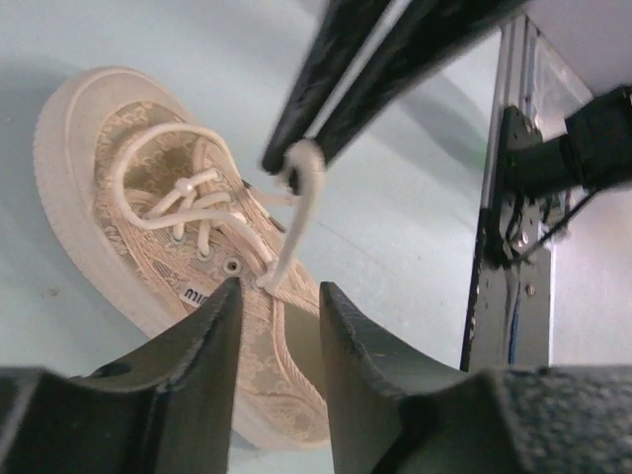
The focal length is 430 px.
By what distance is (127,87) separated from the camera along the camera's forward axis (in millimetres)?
216

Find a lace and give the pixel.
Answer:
(304,205)

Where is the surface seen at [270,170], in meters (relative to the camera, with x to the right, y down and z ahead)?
(-0.011, -0.016, 0.101)

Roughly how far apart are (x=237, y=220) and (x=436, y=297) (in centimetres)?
24.3

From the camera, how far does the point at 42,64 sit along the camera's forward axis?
9.45 inches

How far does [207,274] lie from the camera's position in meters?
0.21

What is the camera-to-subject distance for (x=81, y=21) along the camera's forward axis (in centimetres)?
26.1

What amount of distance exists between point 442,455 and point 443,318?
1.186 feet

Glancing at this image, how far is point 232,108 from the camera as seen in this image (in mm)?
313

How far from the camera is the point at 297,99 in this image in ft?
0.28

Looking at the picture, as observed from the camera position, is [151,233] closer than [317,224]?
Yes

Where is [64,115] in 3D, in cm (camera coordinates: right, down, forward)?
(-12.3, -6.0, 19.8)

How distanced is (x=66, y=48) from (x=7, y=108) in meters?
0.06

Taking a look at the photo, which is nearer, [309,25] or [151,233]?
[151,233]

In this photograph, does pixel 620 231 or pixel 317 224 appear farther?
pixel 620 231

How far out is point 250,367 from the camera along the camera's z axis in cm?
20.7

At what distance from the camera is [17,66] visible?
0.23 m

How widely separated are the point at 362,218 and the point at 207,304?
0.852 feet
